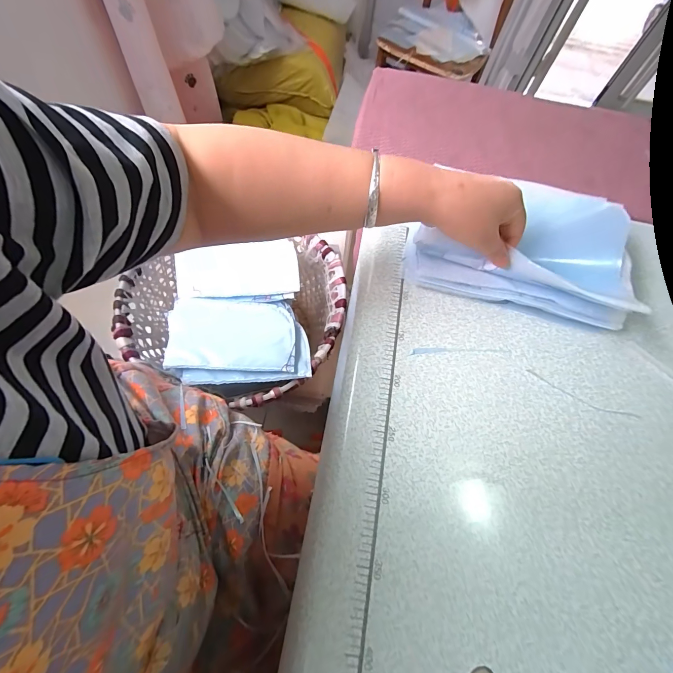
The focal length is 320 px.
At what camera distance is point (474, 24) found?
1.359m

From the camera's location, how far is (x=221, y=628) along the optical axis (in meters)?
0.378

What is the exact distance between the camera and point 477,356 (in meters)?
0.328

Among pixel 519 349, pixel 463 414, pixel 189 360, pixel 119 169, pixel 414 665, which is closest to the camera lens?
pixel 119 169

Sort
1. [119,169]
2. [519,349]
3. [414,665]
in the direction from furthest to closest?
[519,349] > [414,665] > [119,169]

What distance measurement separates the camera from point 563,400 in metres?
0.313

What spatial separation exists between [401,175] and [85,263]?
0.766ft

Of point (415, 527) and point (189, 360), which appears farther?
point (189, 360)

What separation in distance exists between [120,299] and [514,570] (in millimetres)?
665

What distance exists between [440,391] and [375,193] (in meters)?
0.188

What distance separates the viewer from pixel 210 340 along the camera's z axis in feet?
1.761

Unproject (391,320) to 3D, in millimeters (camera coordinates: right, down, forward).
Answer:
(58, -17, 339)

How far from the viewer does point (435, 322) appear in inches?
13.48

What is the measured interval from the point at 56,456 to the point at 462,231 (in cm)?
33.0

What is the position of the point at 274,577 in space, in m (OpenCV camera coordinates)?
(-0.076, 0.300, 0.400)

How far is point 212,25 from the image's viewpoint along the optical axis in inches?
39.93

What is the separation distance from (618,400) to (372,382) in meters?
0.245

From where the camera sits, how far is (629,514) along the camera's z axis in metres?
0.272

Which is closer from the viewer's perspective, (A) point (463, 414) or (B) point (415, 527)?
(B) point (415, 527)

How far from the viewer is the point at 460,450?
28.5 cm

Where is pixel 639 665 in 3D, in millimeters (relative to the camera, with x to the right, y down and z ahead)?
(213, 231, 227)

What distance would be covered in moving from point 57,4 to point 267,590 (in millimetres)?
1392

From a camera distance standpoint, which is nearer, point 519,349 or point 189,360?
point 519,349
